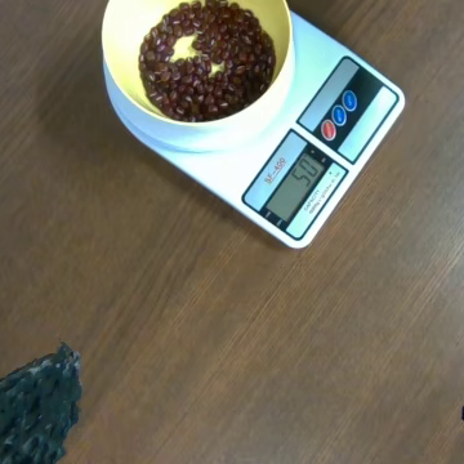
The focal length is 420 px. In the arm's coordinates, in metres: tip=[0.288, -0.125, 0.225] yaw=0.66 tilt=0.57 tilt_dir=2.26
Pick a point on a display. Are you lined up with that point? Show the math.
Display: pixel (298, 184)
Spot straight below the gripper: (284, 310)
Offset right in the image ~ 0.009 m
Offset up in the image ~ 0.095 m
Image right, in the arm's axes = (cos(yaw), sin(yaw)) = (cos(0.66), sin(0.66)) = (0.790, 0.613)
Image up, in the arm's axes = (-sin(yaw), cos(yaw)) = (-0.613, 0.790)
Move = offset right * image right + offset up * image up = 0.009 * (0.790, 0.613) + 0.095 * (-0.613, 0.790) = (-0.051, 0.081) m
Target = tip + move = (0.288, -0.125) + (-0.051, 0.081) = (0.237, -0.044) m
Distance to move = sqrt((-0.051)**2 + 0.081**2) = 0.096 m
Lined up (within 0.02 m)? 0.096 >= 0.02, so no
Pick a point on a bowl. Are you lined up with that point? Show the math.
Bowl: pixel (209, 139)
Spot straight below the gripper: (284, 310)
Offset right in the image ~ -0.054 m
Offset up in the image ~ 0.122 m
Image right, in the arm's axes = (cos(yaw), sin(yaw)) = (cos(0.66), sin(0.66)) = (0.790, 0.613)
Image up, in the arm's axes = (-sin(yaw), cos(yaw)) = (-0.613, 0.790)
Move = offset right * image right + offset up * image up = -0.054 * (0.790, 0.613) + 0.122 * (-0.613, 0.790) = (-0.117, 0.063) m
Target = tip + move = (0.288, -0.125) + (-0.117, 0.063) = (0.171, -0.062) m
Distance to move = sqrt((-0.117)**2 + 0.063**2) = 0.133 m
Lined up (within 0.02 m)? 0.133 >= 0.02, so no
